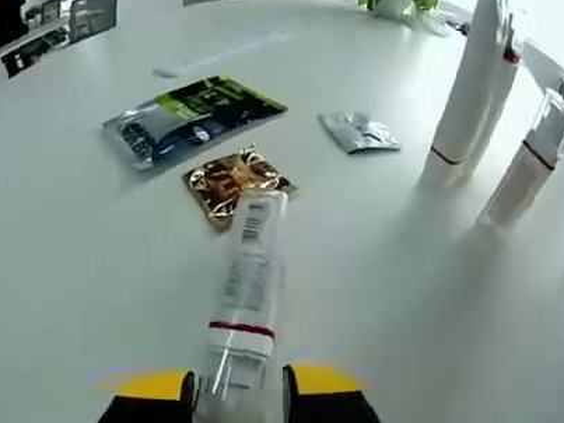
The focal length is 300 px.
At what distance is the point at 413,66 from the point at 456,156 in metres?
0.34

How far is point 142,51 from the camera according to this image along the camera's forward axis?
0.44 metres

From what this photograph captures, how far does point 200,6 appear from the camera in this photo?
79.6 cm

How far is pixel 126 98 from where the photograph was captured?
0.996 ft

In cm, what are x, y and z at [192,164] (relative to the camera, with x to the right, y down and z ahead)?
(-6.9, -3.7, 22.1)

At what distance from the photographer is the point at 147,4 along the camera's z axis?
2007 millimetres

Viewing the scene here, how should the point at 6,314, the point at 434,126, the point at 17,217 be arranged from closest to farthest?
the point at 6,314, the point at 17,217, the point at 434,126

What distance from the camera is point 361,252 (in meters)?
0.17

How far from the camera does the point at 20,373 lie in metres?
0.10

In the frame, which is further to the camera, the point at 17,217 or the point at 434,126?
the point at 434,126

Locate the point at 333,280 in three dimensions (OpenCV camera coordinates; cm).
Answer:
(3.0, 3.8, 16.2)

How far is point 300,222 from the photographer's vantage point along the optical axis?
0.618 feet

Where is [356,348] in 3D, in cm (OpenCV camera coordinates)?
(4.0, 6.8, 13.6)

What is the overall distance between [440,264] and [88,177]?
0.908 ft

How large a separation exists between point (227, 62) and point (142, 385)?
40.3 centimetres

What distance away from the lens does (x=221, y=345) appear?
110 mm

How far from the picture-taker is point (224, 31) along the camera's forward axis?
50.8cm

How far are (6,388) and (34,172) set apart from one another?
210 millimetres

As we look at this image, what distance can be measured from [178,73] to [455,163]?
13.47 inches

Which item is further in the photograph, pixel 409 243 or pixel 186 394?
pixel 409 243

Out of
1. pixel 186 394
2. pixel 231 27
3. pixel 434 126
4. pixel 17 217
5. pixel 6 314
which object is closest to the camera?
pixel 186 394

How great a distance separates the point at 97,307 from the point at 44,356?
0.157ft

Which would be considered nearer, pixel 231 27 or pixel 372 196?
pixel 372 196
